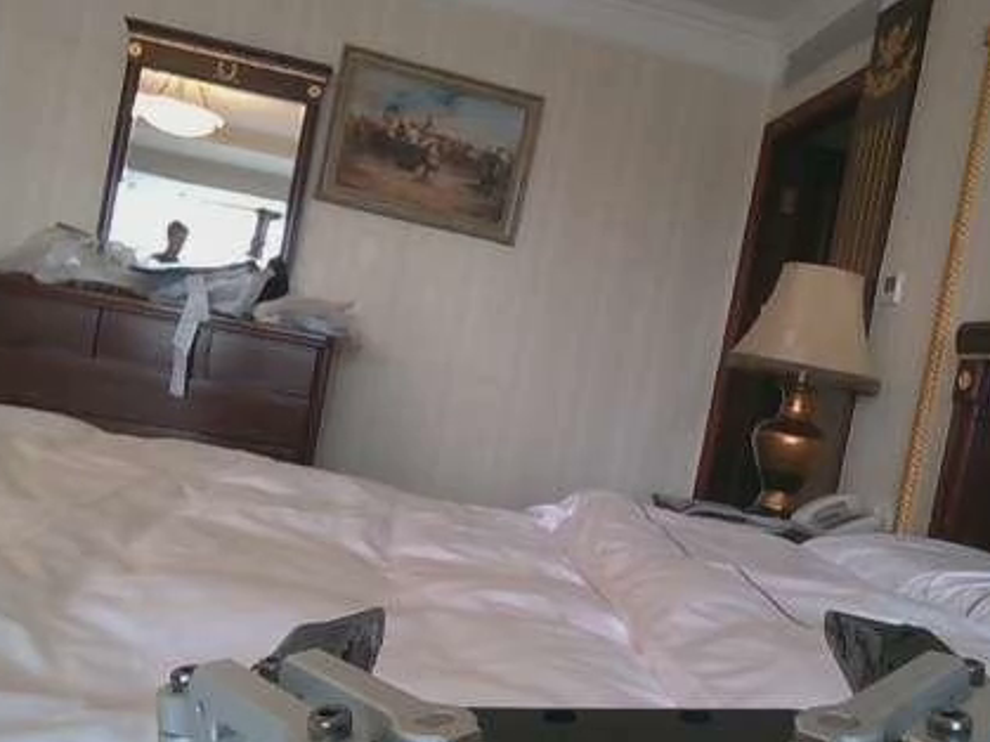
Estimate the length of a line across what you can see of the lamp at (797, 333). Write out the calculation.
True size ≈ 58.4 cm
Edge pixels: (788, 263), (815, 462)
Apparent size = √((815 - 788)² + (462 - 263)²) = 201 px
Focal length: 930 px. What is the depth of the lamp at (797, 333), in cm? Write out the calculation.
Depth = focal length · true size / apparent size = 930 · 58.4 / 201 = 270.2 cm
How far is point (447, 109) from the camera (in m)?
3.709
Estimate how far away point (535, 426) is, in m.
3.878
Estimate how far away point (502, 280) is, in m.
3.811
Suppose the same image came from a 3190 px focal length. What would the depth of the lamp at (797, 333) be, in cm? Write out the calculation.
Depth = focal length · true size / apparent size = 3190 · 58.4 / 201 = 926.8 cm
